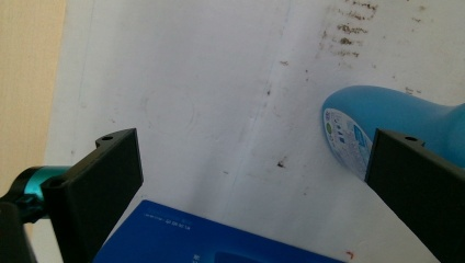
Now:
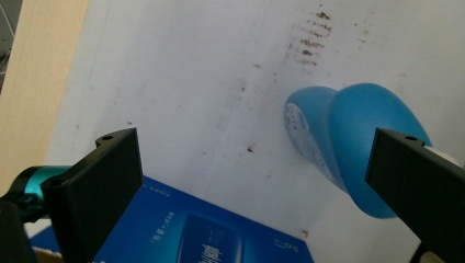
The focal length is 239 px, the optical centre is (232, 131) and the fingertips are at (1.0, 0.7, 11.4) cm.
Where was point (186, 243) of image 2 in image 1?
out of view
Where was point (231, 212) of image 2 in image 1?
[262, 236]
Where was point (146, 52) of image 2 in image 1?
[145, 56]
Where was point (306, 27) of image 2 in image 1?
[344, 9]
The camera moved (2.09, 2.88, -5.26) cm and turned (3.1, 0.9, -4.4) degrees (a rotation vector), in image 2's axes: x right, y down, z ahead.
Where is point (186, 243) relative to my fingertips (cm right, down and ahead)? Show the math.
Same point in image 1: out of view, so can't triangulate
Depth by eye ≈ 21.5 cm
Right of the camera = (x - centre x) * depth / focal length = (186 - 232) * 21.5 / 239 = -4.1 cm
Down from the camera = (y - centre y) * depth / focal length = (243 - 131) * 21.5 / 239 = 10.1 cm
From the fingertips = (right, down, depth) - fingertips = (-4.1, 10.1, 21.5) - (1.0, 0.7, 11.4) = (-5.1, 9.4, 10.1) cm
Would closing now pinch that exact spot? no
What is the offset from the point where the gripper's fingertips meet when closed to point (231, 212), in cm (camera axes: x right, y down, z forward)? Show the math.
Same point in image 1: (262, 236)
Lens distortion: small
Without the rotation = (262, 236) rotated by (-3.1, -0.9, 4.4) degrees = (250, 254)
Disparity in y = 254 - 212 = 42 px
Pixels from centre = 254 - 131 = 123 px
Depth = (focal length * move down - pixels from centre * move ahead) / disparity = (239 * 2.88 - 123 * (-5.26)) / 42 = (688.32 - (-646.98)) / 42 = 1335.3 / 42 = 31.8 cm
Right of the camera = (x - centre x) * depth / focal length = (231 - 232) * 31.8 / 239 = -0.1 cm
Down from the camera = (y - centre y) * depth / focal length = (212 - 131) * 31.8 / 239 = 10.8 cm
From the fingertips = (right, down, depth) - fingertips = (-0.1, 10.8, 31.8) - (1.0, 0.7, 11.4) = (-1.1, 10.1, 20.4) cm
Would closing now pinch that exact spot? no
